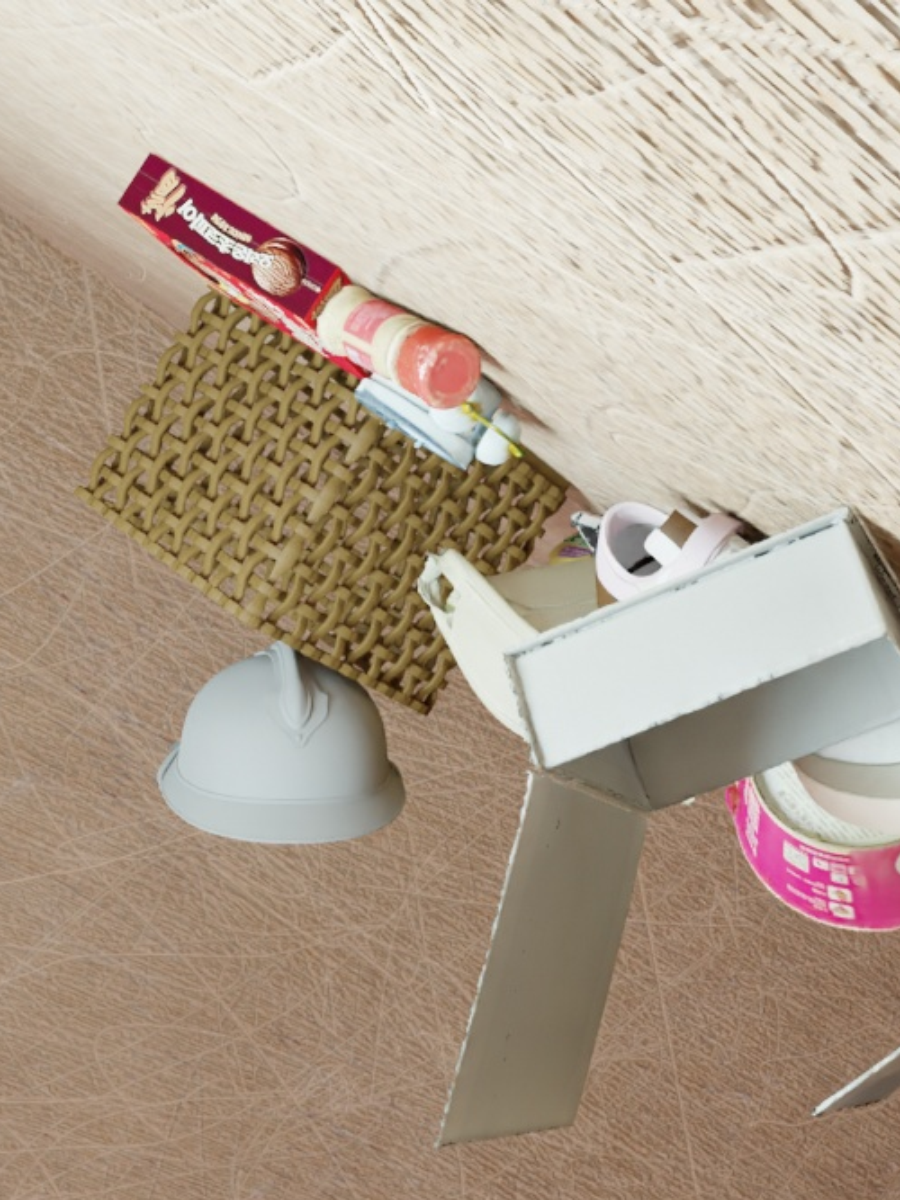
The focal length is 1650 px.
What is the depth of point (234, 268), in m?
0.991
